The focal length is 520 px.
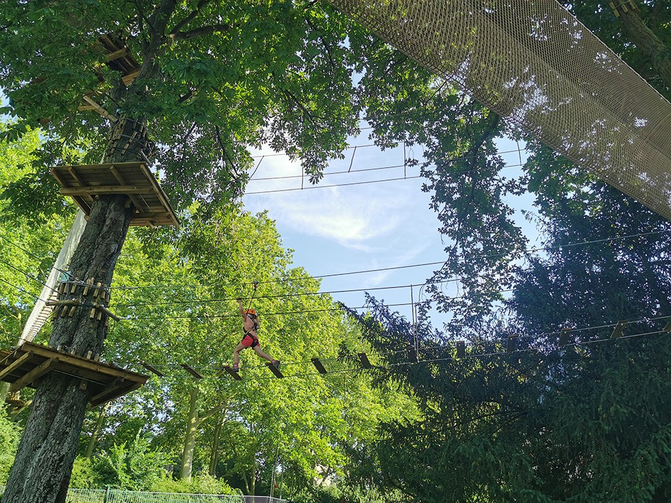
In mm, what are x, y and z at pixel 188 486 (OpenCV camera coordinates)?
(-5588, 8949, 19625)

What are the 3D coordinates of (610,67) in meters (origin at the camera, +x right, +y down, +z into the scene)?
(2.41, -1.62, 4.52)

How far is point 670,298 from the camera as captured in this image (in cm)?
1052

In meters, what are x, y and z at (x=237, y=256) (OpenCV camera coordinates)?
(-2.61, 0.13, 13.75)

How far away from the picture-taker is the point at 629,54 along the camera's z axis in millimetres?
10516

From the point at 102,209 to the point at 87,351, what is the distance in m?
2.26

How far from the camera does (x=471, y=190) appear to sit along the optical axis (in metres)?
12.8

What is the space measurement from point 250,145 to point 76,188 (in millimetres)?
6806

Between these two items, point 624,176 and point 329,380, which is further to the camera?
point 329,380

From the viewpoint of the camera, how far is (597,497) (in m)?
8.25

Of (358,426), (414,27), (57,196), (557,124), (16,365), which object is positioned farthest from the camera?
(358,426)

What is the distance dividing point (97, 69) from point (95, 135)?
8.36 ft

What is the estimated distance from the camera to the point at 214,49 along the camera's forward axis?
35.1 ft

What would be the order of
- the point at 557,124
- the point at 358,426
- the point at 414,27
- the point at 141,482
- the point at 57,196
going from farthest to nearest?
the point at 358,426 → the point at 141,482 → the point at 57,196 → the point at 557,124 → the point at 414,27

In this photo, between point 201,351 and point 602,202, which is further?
point 201,351

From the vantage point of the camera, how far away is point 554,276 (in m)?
11.5

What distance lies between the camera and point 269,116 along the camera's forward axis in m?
14.0

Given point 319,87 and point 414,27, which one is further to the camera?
point 319,87

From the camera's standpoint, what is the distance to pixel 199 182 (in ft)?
40.5

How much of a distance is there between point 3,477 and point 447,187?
47.9 ft

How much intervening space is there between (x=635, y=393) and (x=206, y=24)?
11146 mm

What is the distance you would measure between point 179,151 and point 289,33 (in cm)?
533

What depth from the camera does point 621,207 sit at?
37.0 feet
